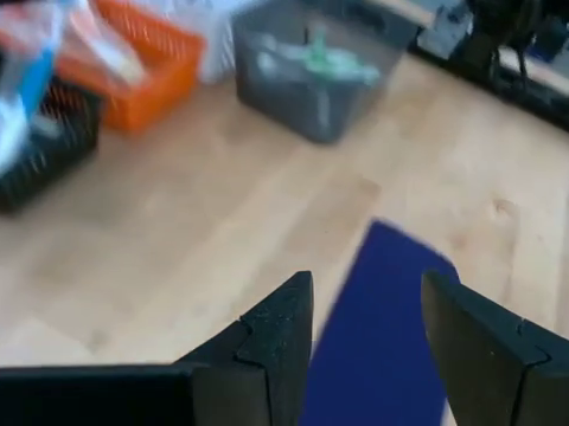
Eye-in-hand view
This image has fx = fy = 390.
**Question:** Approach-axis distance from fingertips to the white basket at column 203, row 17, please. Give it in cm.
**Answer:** Around 28.8cm forward.

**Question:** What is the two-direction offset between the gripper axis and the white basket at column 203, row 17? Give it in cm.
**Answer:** It's 12.5cm left and 10.8cm up.

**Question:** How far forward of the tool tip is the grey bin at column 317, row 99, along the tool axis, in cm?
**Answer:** The grey bin at column 317, row 99: 26.8cm.

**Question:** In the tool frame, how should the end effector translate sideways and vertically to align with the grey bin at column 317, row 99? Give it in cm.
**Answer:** Move 2.2cm left and 3.6cm up.

